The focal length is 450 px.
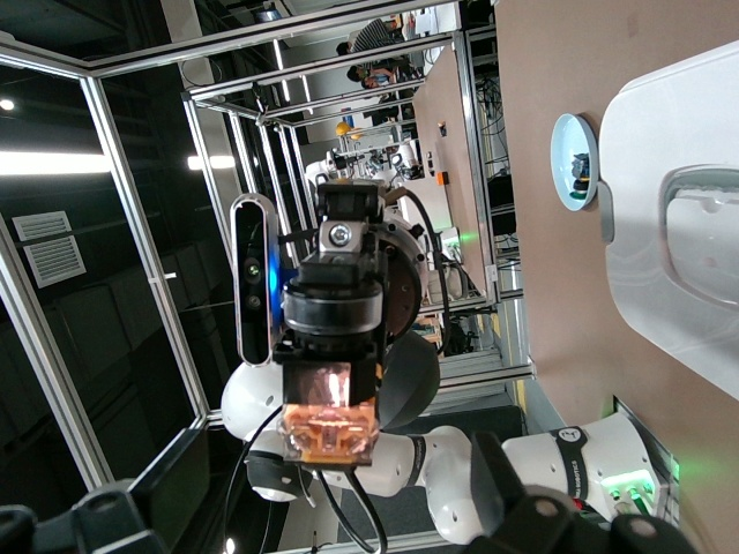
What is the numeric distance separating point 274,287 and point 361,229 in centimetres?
11.7

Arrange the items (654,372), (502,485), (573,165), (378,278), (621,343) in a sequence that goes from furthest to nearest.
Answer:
(573,165)
(621,343)
(654,372)
(378,278)
(502,485)

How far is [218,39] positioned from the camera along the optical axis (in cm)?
127.3

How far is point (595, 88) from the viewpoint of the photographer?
0.75 m

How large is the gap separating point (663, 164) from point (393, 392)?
31.2cm

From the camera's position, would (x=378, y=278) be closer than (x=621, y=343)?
Yes

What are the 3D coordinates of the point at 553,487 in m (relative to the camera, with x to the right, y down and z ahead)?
(0.318, 0.367, 0.779)

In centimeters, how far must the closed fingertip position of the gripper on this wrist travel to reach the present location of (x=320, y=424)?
1.4

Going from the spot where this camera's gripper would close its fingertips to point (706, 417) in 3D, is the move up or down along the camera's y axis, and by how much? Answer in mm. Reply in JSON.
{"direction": "down", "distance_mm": 127}

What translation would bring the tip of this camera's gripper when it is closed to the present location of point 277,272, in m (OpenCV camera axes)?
(-0.052, -0.064, 0.133)

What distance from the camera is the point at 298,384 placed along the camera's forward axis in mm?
179

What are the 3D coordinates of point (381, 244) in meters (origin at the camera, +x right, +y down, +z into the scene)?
(0.006, -0.021, 0.269)

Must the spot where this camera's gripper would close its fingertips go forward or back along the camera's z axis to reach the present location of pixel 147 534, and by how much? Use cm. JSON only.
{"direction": "back", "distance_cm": 7.3}

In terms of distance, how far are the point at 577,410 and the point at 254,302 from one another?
1058mm

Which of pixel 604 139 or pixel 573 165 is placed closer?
pixel 604 139

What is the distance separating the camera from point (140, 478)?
0.12 meters

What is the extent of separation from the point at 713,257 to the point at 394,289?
231 mm

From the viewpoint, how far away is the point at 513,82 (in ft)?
3.87

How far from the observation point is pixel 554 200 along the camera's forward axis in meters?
1.03

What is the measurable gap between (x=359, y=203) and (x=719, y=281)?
0.908 feet

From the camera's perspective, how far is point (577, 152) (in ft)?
2.77

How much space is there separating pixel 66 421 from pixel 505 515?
51.19 inches

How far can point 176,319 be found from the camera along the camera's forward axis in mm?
1511

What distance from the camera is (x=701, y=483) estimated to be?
0.64 meters

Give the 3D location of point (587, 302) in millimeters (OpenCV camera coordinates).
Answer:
(458, 52, 949)

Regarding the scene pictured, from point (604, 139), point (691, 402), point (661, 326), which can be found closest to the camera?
point (661, 326)

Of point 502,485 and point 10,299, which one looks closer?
point 502,485
